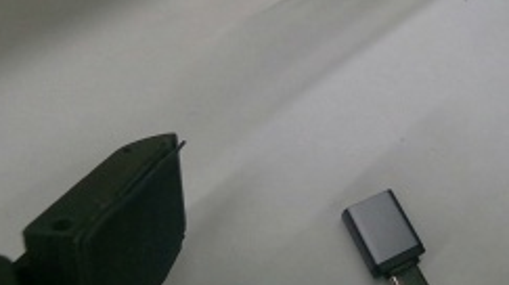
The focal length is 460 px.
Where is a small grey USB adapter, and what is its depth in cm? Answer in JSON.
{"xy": [375, 218], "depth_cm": 11.6}
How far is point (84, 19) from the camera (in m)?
0.140
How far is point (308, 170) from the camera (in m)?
0.126
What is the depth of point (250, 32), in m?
0.146
